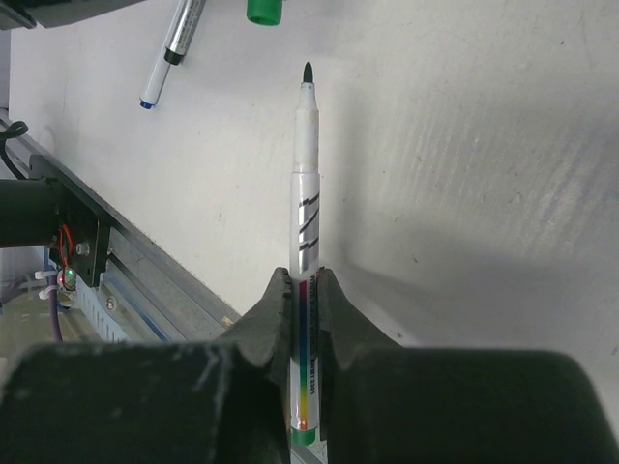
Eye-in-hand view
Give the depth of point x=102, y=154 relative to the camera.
The depth is 306mm.
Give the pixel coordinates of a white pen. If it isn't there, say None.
x=309, y=164
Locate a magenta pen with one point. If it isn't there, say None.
None
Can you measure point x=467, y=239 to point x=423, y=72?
Somewhere around 59mm.
